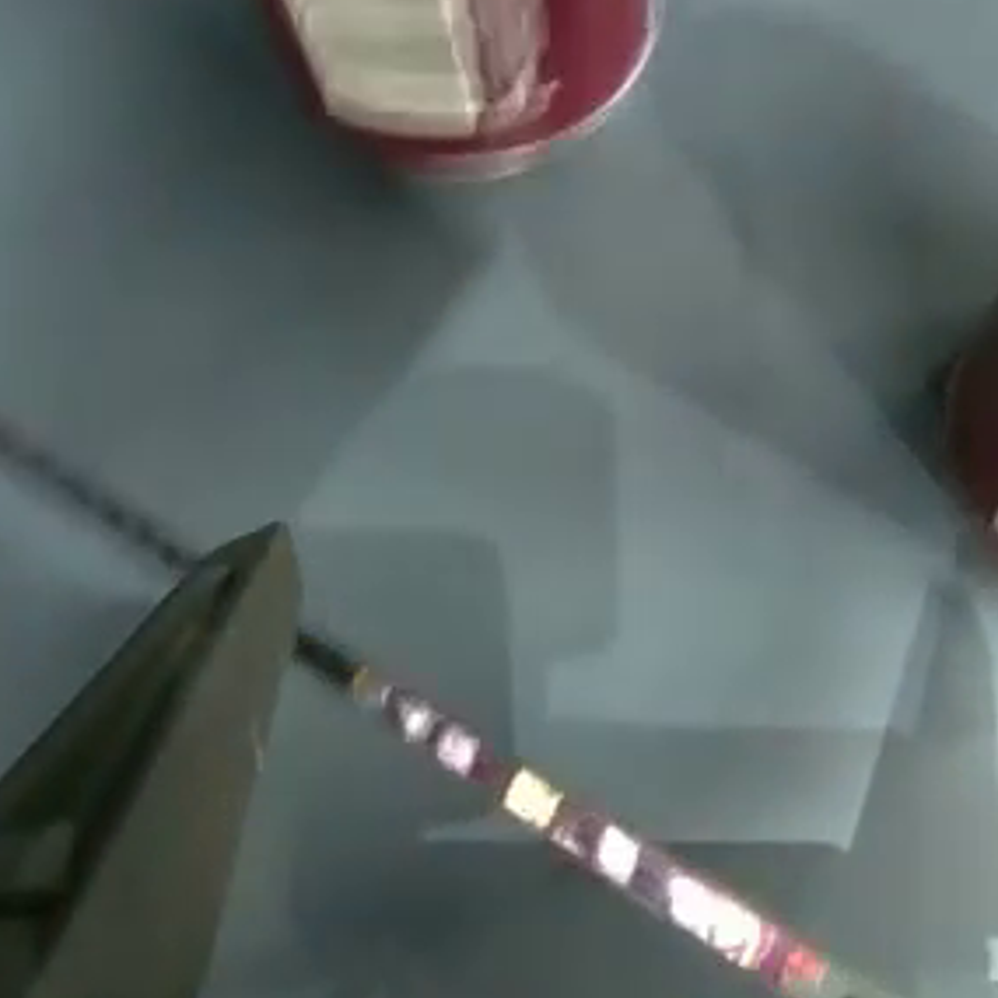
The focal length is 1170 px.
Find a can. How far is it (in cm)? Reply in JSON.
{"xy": [463, 64], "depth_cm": 17.0}
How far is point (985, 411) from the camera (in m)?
0.170
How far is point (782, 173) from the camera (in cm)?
20.3
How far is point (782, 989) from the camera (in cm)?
16.9
